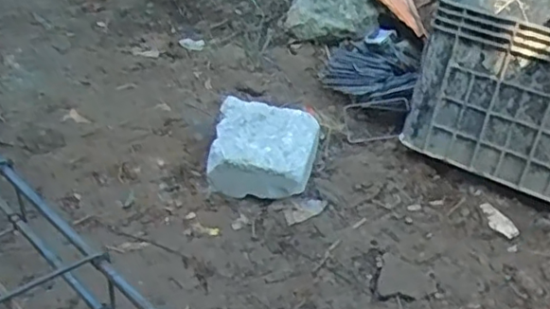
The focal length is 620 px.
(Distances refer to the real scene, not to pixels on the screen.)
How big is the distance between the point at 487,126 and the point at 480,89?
7.1cm

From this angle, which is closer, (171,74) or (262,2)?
(171,74)

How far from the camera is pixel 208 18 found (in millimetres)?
1827

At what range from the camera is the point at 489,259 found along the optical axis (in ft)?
3.477

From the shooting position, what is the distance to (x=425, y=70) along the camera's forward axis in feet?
3.949

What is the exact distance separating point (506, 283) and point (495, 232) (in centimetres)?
13.3

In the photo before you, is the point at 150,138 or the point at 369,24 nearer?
the point at 150,138

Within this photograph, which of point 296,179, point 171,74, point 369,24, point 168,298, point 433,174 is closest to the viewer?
point 168,298

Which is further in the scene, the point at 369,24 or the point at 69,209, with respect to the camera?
the point at 369,24

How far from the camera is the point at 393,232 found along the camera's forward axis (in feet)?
3.583

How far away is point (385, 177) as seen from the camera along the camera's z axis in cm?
123.5

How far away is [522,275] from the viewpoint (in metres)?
1.024

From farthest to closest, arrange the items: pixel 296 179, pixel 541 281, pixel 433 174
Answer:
pixel 433 174 > pixel 296 179 > pixel 541 281

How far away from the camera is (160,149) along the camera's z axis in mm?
1257

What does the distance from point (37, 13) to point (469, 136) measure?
53.15 inches

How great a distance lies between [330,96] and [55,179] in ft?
2.211

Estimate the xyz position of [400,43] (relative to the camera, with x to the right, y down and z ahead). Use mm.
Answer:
(351, -310, 1740)

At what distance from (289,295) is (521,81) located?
0.565 metres

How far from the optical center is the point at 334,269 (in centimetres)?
99.0

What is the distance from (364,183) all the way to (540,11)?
24.42 inches

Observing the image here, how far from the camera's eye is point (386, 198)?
1.182m

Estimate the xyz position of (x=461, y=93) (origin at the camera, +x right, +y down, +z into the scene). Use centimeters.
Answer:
(35.2, -11.5, 118.1)

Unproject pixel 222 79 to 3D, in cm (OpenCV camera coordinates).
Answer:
(-13.2, -19.1, 157.4)
